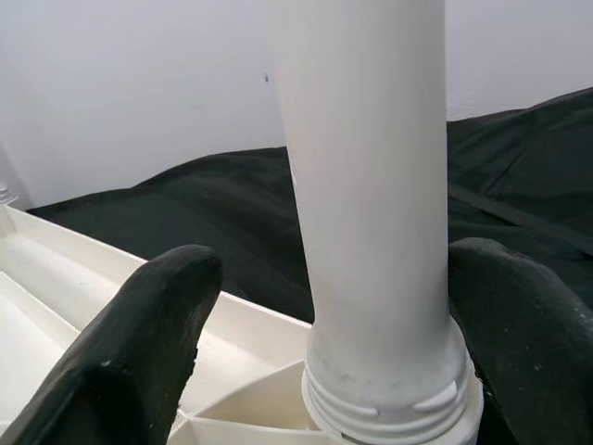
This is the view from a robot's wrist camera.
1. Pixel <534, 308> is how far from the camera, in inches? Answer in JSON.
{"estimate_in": 2.6}
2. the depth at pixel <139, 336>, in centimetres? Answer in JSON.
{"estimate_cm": 6.2}
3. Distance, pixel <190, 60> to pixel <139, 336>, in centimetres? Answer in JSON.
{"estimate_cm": 49.6}
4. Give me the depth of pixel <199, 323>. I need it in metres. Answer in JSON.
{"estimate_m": 0.086}
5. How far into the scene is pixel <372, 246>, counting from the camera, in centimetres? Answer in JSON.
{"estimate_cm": 8.2}
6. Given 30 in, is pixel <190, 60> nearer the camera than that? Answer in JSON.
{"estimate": true}
